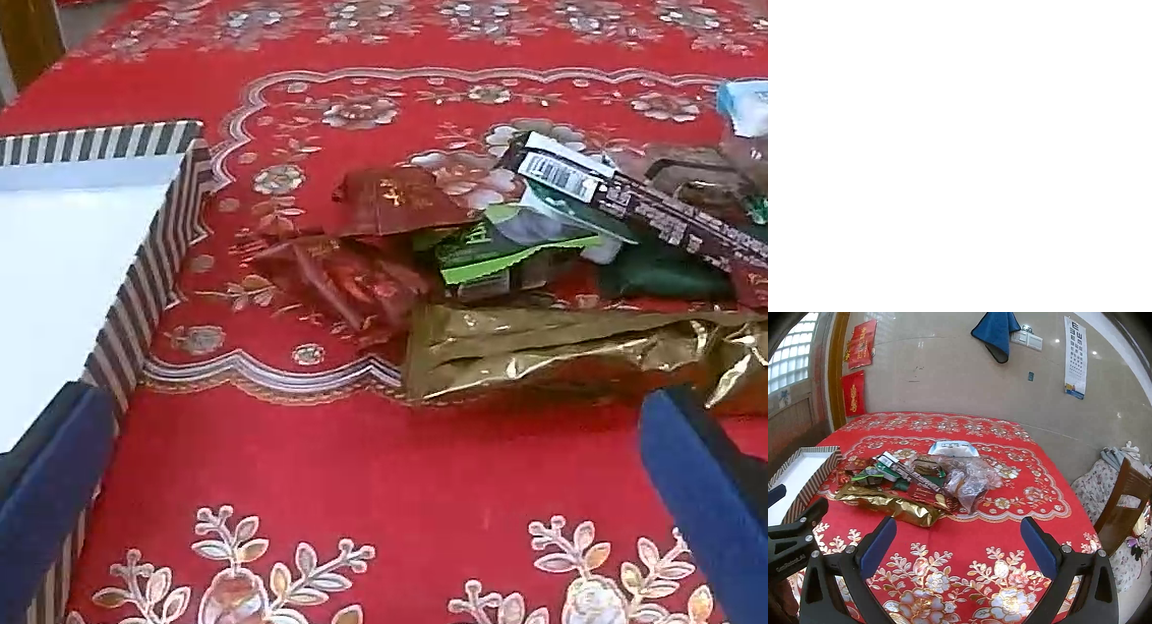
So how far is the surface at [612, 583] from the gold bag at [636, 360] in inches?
2.7
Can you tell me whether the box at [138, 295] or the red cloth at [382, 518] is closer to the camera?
red cloth
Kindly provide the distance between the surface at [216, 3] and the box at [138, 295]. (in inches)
18.1
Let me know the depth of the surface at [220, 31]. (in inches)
19.5
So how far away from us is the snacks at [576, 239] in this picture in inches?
8.9
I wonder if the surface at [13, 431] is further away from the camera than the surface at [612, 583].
yes
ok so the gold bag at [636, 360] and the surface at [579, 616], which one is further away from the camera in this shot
gold bag at [636, 360]
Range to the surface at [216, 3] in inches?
22.0
